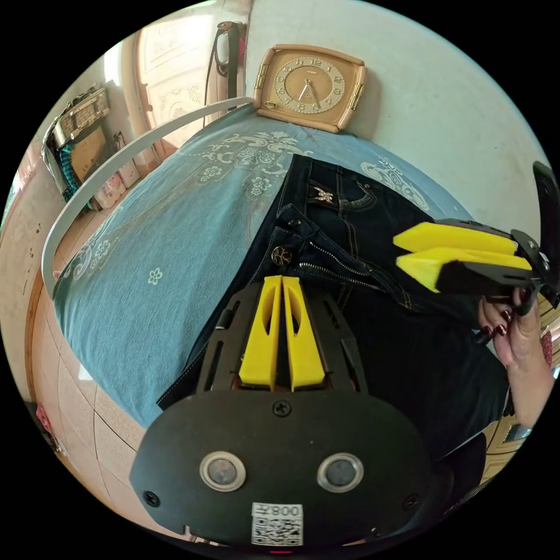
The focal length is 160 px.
pixel column 293, row 139 z distance from camera (centimetres) = 43.9
real distance pixel column 348, row 149 to pixel column 143, row 347 (centimetres) = 80.9
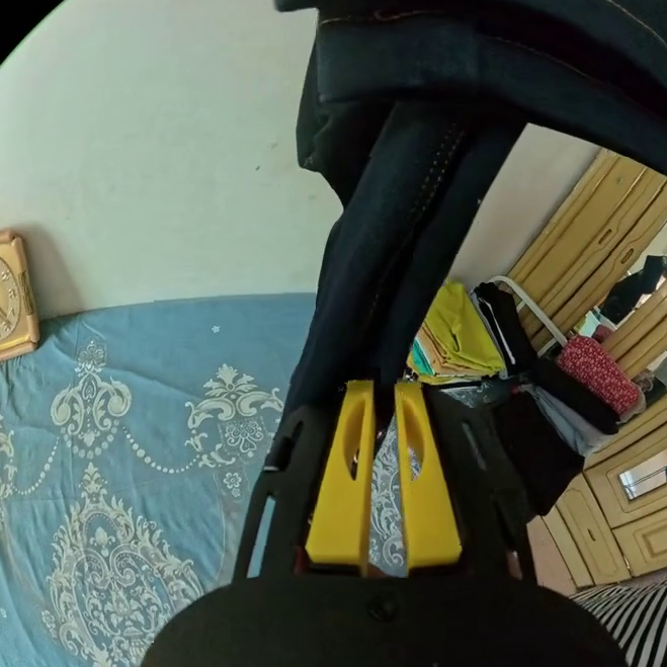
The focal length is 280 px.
pixel column 181, row 517 z distance from camera (centimetres) = 38.3
real distance pixel column 164, row 240 to pixel column 581, row 376 (centimetres) = 115.0
